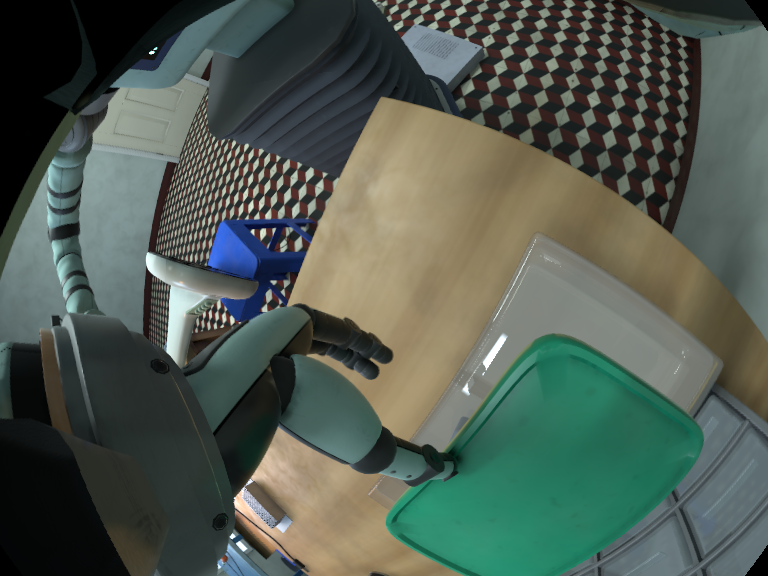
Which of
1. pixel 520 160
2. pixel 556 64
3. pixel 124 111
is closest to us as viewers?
pixel 520 160

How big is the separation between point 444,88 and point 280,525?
1.28 meters

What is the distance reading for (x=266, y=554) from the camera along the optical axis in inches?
29.73

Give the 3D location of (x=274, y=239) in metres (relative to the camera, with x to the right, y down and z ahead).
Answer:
(-0.491, -0.218, 1.171)

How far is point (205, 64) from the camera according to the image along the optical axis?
1744mm

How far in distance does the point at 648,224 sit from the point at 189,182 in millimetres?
2828

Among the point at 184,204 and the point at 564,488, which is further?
the point at 184,204

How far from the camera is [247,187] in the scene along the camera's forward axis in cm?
152.5

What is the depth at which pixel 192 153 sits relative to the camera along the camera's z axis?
195.2 cm

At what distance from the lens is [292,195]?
1342mm

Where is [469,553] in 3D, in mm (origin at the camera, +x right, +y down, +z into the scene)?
(52, 163, 109)

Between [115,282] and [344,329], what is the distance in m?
3.66

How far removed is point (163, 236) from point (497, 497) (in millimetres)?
3354

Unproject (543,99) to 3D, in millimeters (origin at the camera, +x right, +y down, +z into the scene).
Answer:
(609, -720, 768)

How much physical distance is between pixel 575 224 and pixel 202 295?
74.6 centimetres

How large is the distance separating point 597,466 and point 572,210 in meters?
0.20

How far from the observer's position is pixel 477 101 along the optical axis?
2.916 ft

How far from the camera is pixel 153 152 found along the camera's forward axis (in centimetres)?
183.7

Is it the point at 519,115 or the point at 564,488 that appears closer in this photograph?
the point at 564,488

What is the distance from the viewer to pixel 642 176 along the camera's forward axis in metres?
0.63

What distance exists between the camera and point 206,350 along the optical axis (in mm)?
65

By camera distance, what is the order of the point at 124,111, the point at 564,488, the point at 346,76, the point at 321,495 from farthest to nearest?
the point at 124,111 → the point at 321,495 → the point at 346,76 → the point at 564,488

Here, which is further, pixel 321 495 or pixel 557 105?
pixel 557 105
